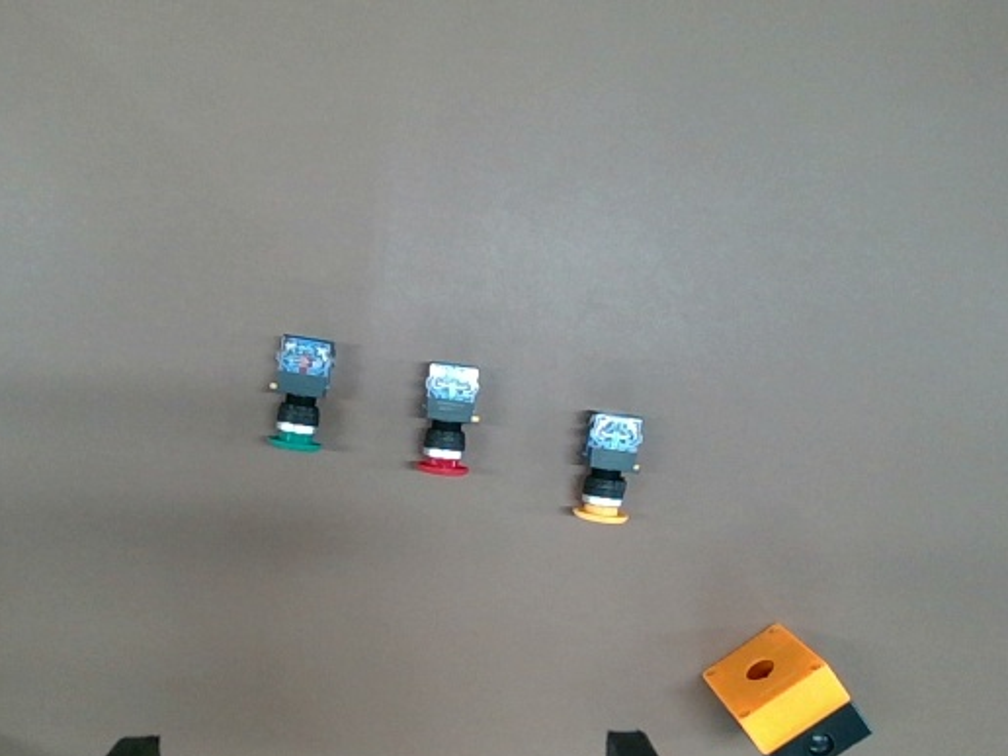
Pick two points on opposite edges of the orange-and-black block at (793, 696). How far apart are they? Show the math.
Real size ≈ 7.2 cm
Edges: (746, 733), (831, 669)
Apparent size = √((831 - 746)² + (733 - 669)²) = 106 px
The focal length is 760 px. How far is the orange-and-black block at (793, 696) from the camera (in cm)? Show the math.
Depth = focal length × real size / apparent size = 760 × 7.2 / 106 = 51.6 cm
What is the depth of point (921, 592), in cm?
57.7
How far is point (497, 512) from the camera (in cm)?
56.1
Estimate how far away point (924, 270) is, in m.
0.530
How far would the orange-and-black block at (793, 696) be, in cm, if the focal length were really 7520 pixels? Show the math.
Depth = focal length × real size / apparent size = 7520 × 7.2 / 106 = 510.8 cm
